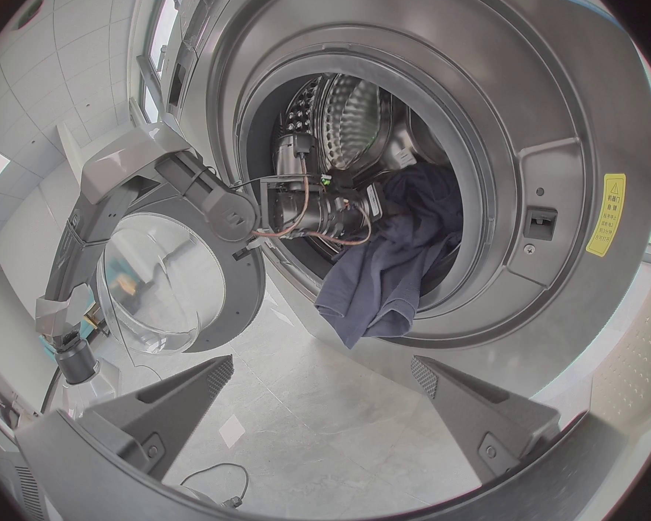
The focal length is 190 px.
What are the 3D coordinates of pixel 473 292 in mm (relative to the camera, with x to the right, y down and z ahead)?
(138, 30, 152)

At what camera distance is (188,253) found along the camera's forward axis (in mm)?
314

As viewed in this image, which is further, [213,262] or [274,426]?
[274,426]

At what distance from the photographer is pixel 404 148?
0.352 m

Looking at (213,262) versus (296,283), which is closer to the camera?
(213,262)

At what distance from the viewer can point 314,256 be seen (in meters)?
0.372

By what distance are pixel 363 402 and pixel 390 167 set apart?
1.925 feet

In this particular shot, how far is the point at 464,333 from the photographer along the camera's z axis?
188 millimetres

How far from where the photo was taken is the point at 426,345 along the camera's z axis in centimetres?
24.9

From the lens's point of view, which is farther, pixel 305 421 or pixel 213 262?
pixel 305 421

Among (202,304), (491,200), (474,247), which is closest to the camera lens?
(491,200)

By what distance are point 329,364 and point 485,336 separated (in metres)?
0.492

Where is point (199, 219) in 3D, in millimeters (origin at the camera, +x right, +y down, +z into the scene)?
(-226, -75, 300)

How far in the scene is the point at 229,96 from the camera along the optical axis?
17.4 centimetres

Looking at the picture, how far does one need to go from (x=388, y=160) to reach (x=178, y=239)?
0.465 m

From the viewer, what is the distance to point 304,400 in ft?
1.583

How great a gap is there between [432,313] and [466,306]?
4.5 cm

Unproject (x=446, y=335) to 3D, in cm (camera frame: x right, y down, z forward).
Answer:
(15.5, 9.5, 21.1)

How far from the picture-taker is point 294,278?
417 millimetres

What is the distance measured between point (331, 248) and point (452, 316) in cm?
25.3

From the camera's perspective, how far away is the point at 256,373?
60.9cm

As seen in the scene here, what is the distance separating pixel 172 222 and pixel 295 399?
56.2 cm

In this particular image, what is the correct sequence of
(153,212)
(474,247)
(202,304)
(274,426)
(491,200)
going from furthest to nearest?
(274,426) → (202,304) → (153,212) → (474,247) → (491,200)
